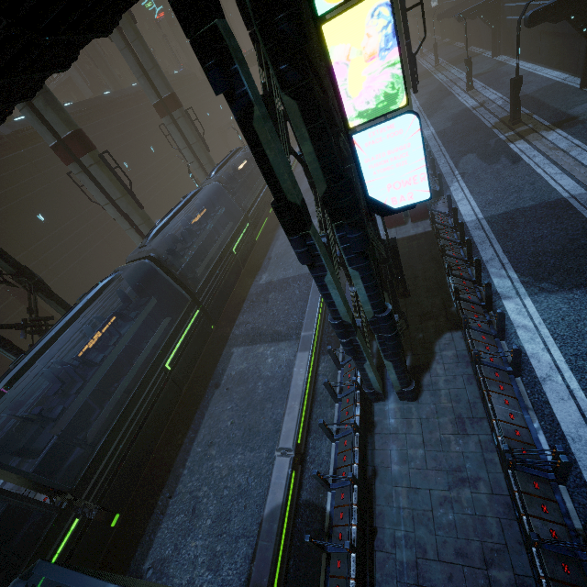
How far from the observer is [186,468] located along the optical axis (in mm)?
11094

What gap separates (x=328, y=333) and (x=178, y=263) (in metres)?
8.67

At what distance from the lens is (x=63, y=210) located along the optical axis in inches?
1046

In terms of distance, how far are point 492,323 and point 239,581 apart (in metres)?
10.3

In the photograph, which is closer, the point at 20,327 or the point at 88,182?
the point at 20,327

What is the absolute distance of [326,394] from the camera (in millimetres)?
10641

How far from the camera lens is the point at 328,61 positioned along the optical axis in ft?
11.9

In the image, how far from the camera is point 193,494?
10195 mm

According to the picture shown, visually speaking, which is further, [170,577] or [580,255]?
[580,255]

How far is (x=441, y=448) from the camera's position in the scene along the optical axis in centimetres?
726

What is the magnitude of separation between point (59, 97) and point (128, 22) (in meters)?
38.8

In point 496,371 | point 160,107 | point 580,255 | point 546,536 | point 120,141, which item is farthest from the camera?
point 120,141

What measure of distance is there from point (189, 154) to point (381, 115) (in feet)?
84.8

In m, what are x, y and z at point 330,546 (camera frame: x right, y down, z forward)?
(0.81, 5.53, 6.42)

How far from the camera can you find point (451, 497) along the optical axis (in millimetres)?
6500

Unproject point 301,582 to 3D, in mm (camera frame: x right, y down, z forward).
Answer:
(191, 7083, 7184)

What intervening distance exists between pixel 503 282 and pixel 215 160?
50396mm

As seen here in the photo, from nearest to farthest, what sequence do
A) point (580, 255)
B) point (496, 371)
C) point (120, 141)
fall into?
point (496, 371) → point (580, 255) → point (120, 141)

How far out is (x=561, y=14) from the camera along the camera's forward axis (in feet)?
51.8

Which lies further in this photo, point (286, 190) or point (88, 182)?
point (88, 182)

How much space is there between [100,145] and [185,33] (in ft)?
116

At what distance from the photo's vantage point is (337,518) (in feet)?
22.0

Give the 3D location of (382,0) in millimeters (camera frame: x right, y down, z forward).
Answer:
(976, -3198, 3203)
